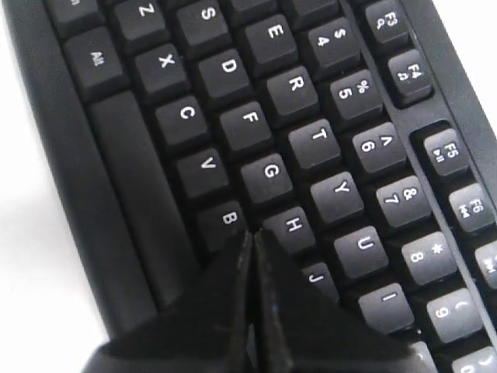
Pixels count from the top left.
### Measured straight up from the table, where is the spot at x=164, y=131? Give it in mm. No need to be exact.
Its height is 20 mm.

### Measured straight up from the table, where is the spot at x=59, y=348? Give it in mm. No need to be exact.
It's 0 mm up.

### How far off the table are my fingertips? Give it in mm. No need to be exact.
I'd estimate 26 mm.

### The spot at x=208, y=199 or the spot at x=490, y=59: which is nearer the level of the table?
It's the spot at x=490, y=59.

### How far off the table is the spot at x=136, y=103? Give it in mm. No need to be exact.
Its height is 20 mm.

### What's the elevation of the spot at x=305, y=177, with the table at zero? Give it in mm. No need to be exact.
It's 20 mm up.

